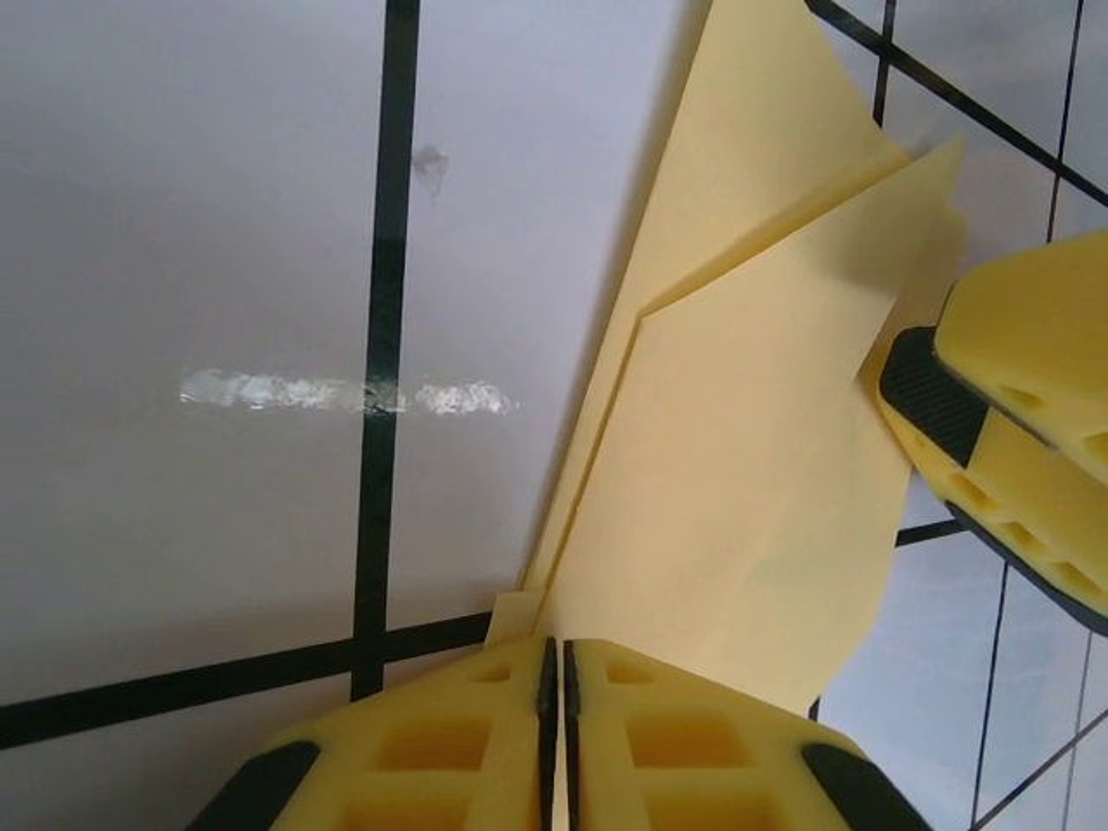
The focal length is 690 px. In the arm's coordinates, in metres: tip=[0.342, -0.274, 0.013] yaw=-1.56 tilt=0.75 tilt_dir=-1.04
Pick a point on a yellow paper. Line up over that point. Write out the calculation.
Yellow paper: pixel (740, 367)
Going straight down, the gripper lands at: (546, 660)
Offset right in the image ≈ 0.039 m
Offset up in the image ≈ 0.040 m
Image right, in the arm's axes = (cos(yaw), sin(yaw)) = (cos(-1.56), sin(-1.56)) = (0.011, -1.000)
Image up, in the arm's axes = (-sin(yaw), cos(yaw)) = (1.000, 0.011)
Move = offset right × image right + offset up × image up = 0.039 × (0.011, -1.000) + 0.040 × (1.000, 0.011) = (0.040, -0.039) m
Target = tip + move = (0.342, -0.274) + (0.040, -0.039) = (0.382, -0.313) m
Distance to move = √(0.040² + (-0.039)²) = 0.056 m
Lined up before the move (within 0.02 m)? 0.056 ≥ 0.02, so no
